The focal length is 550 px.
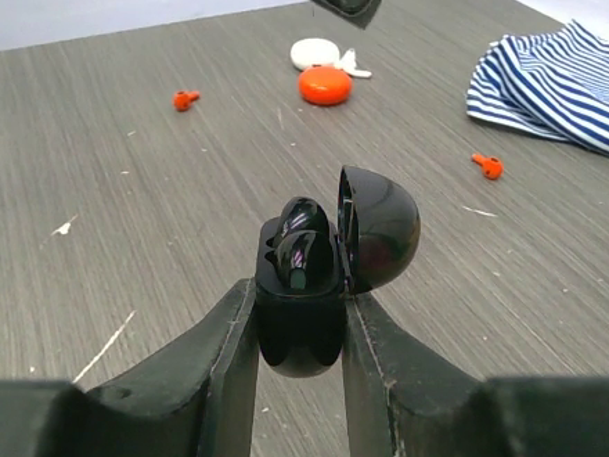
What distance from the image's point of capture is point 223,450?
0.273ft

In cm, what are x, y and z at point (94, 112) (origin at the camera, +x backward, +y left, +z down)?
(-48.4, 18.7, -10.3)

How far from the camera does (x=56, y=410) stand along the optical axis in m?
0.04

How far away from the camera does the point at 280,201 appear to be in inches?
15.62

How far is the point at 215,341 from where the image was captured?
0.327ft

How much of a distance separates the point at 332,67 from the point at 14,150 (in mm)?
285

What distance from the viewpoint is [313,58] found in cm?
53.6

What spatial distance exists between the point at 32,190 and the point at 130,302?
0.14m

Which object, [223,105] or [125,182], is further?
[223,105]

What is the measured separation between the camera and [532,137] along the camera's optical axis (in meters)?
0.46

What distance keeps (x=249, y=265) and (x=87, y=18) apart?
0.46 m

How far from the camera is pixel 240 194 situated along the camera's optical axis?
1.317 feet

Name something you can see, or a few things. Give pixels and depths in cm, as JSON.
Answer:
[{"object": "black charging case", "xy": [301, 342], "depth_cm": 12.0}]

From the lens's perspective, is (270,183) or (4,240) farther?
(270,183)

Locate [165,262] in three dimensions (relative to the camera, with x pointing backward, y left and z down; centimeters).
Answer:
(-34.9, 8.9, 2.2)

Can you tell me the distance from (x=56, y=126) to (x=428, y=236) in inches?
12.83

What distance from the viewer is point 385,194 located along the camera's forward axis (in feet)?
0.41

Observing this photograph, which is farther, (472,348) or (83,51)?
(83,51)
